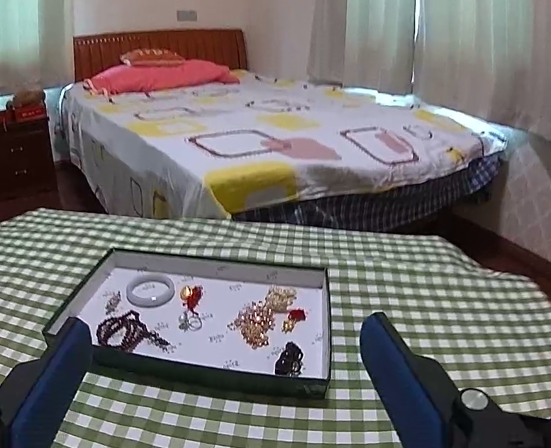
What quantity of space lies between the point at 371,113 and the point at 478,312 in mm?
1229

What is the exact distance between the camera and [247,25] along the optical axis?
9.410 feet

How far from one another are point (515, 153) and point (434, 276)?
4.293 feet

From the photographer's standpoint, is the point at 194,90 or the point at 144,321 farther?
the point at 194,90

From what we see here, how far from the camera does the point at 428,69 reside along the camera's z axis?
5.581ft

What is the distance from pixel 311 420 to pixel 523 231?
1673 millimetres

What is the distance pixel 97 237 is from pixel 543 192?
1746 millimetres

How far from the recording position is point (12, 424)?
60 mm

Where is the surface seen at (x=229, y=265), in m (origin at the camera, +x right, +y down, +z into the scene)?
(-0.067, 0.060, 0.560)

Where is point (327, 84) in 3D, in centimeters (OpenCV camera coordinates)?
(33.7, -85.9, 226.9)

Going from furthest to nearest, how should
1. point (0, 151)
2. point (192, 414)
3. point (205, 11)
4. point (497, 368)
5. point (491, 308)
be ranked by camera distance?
point (205, 11)
point (0, 151)
point (491, 308)
point (497, 368)
point (192, 414)

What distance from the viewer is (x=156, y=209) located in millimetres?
978

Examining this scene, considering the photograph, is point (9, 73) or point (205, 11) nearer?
point (9, 73)

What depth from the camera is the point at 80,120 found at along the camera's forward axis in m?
1.70

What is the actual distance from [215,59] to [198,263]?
8.804ft

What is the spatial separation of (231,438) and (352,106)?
5.318 feet

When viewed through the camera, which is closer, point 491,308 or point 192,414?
point 192,414

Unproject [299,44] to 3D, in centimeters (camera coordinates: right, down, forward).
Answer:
(19.3, -124.6, 248.8)

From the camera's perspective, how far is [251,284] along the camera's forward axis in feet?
1.83

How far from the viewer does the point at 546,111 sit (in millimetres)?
1273

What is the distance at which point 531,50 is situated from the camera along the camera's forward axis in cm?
124.2

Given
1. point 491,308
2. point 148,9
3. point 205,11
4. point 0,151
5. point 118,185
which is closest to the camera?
point 491,308

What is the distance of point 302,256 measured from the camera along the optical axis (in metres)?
0.62
